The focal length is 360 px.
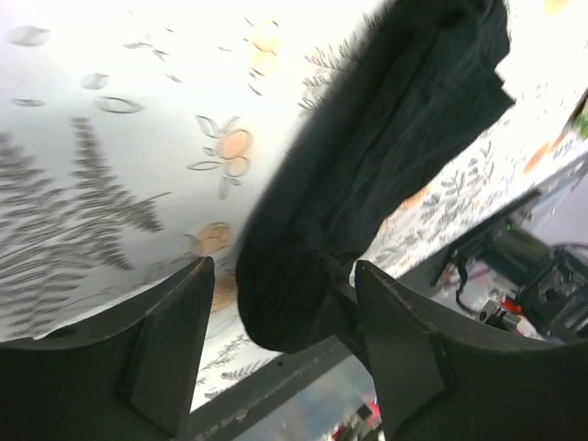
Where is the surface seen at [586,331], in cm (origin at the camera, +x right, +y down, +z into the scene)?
(30.5, 10.9, 36.2)

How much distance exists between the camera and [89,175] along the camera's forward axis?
0.336 feet

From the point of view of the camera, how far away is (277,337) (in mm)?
163

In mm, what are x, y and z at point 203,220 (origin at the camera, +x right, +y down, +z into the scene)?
(-32, -1, 141)

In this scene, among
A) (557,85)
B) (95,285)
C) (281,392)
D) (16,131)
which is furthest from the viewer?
(281,392)

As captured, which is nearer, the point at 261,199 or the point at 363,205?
the point at 261,199

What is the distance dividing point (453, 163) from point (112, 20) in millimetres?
230

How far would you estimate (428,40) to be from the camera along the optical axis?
0.134 metres

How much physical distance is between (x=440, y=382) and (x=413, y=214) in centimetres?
21.0

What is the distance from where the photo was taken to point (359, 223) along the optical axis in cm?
18.8

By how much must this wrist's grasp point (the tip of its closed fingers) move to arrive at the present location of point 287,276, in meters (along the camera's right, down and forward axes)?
(0.001, 0.006, 0.014)

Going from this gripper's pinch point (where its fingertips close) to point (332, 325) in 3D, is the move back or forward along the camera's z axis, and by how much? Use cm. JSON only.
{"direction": "forward", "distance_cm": 3.6}

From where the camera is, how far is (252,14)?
102 mm

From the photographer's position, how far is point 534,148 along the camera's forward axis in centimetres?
34.7

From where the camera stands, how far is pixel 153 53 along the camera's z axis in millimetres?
93

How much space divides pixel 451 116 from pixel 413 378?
13.7cm

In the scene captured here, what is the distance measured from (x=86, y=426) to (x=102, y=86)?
77mm

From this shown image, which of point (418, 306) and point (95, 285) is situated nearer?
point (418, 306)

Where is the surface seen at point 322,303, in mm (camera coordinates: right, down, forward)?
(17, 38, 174)

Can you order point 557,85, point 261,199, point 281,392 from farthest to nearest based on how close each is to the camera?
point 281,392 → point 557,85 → point 261,199

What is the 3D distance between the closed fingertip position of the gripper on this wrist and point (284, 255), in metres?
0.016

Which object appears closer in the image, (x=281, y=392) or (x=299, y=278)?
(x=299, y=278)

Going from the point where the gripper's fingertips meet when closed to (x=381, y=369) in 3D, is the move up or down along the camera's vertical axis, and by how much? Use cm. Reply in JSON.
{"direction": "down", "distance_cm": 2.7}

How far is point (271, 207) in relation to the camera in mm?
159

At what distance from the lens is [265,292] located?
164 mm

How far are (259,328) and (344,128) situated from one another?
0.098 meters
